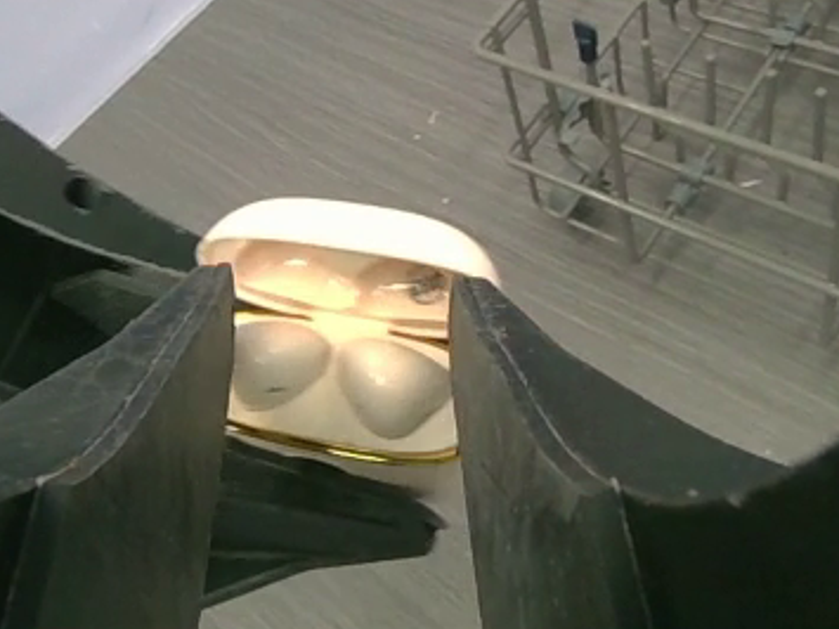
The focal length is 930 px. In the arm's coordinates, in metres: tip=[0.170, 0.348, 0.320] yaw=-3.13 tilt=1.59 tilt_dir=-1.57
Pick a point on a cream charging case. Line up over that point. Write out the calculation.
Cream charging case: pixel (341, 334)
Where the gripper would land: (348, 321)
Offset right in the picture ≈ -0.001 m
Offset up in the picture ≈ -0.002 m
Picture right, in the arm's axes = (cos(yaw), sin(yaw)) = (cos(-3.13), sin(-3.13)) = (-1.000, -0.012)
Picture up, in the arm's axes = (-sin(yaw), cos(yaw)) = (0.012, -1.000)
Move = offset right × picture right + offset up × picture up = -0.001 × (-1.000, -0.012) + (-0.002) × (0.012, -1.000) = (0.001, 0.002) m
New position = tip + move = (0.170, 0.348) + (0.001, 0.002) = (0.171, 0.350) m
Distance to move = √(0.001² + 0.002²) = 0.002 m
Already lined up (within 0.02 m)? 0.002 < 0.02, so yes
